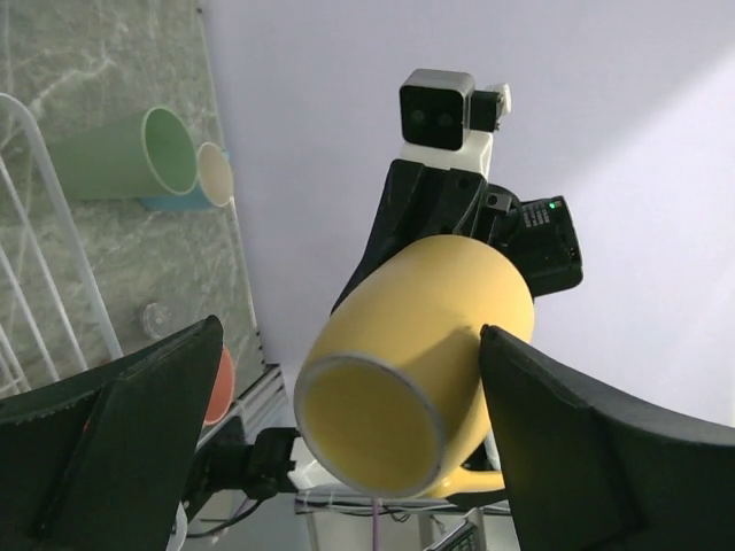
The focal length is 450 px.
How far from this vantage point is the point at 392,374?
133mm

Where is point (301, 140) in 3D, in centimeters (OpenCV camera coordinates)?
(-12.0, -25.7, 83.6)

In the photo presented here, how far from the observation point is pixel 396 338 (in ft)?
0.462

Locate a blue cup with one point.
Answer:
(178, 203)

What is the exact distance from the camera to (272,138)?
2.775ft

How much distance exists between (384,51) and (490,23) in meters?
0.182

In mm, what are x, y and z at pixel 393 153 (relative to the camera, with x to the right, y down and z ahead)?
(49, -225, 809)

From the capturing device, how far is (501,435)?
12.2 cm

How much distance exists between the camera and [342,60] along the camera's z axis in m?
0.794

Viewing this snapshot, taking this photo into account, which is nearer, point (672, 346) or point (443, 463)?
point (443, 463)

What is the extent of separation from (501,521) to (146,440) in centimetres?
92.8

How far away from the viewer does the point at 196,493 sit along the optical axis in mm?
617

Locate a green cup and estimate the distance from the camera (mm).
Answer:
(121, 155), 416 mm

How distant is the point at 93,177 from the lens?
1.434 feet

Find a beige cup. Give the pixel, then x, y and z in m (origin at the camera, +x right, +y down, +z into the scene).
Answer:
[216, 172], at (-0.201, -0.142, 0.602)

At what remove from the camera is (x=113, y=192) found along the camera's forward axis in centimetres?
44.9

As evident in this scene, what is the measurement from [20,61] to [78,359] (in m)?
0.300

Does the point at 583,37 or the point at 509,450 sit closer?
the point at 509,450

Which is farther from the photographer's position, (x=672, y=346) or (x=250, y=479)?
(x=672, y=346)

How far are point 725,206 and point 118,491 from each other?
0.943 metres
